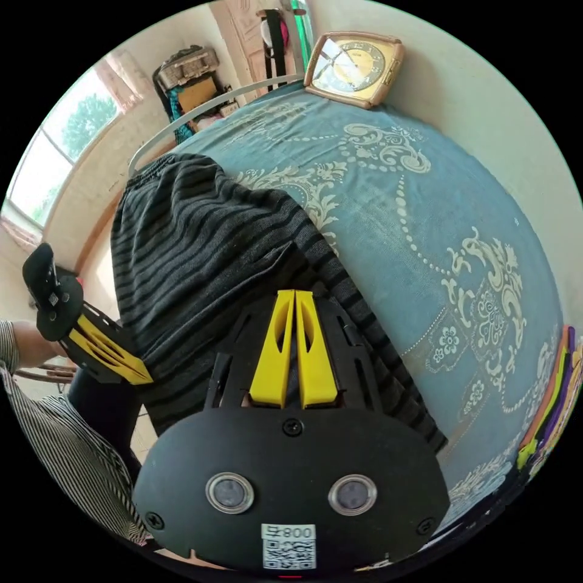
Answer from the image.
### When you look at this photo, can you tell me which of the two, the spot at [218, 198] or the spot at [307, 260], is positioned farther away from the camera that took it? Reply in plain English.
The spot at [218, 198], it's more distant.

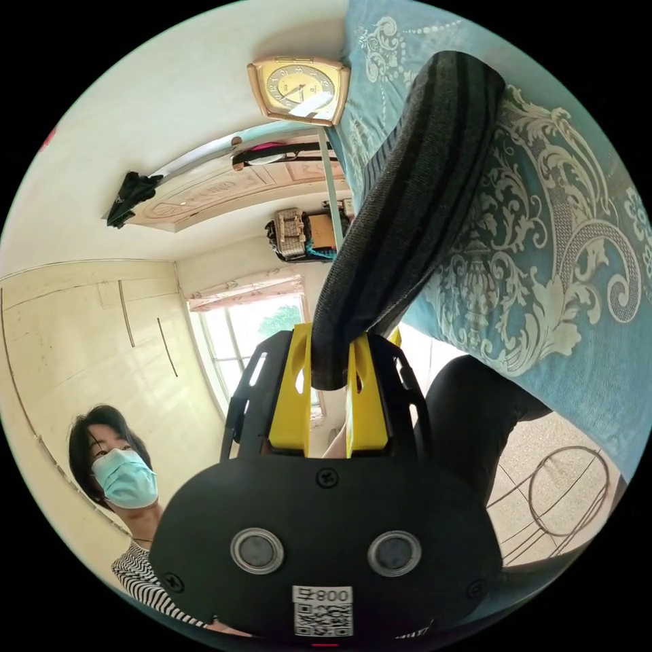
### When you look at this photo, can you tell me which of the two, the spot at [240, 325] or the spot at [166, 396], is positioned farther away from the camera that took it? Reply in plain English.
The spot at [240, 325], it's more distant.

